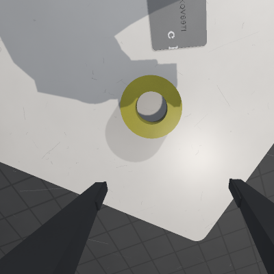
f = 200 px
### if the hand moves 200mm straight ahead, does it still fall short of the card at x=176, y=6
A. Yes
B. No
B.

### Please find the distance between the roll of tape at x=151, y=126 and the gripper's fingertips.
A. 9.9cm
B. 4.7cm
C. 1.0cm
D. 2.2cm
A.

